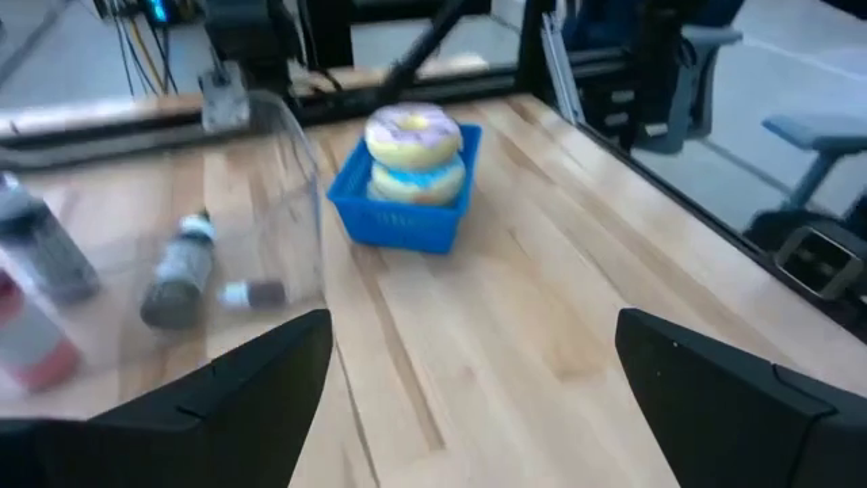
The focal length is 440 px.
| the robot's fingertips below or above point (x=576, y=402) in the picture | above |
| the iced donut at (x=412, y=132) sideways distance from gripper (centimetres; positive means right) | -3 |
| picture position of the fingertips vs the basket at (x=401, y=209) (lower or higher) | lower |
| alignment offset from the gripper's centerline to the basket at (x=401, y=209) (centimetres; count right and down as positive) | -4, 4 |
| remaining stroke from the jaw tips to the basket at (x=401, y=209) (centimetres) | 24 |
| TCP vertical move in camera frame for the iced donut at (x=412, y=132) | up |
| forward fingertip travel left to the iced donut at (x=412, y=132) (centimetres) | 28 |
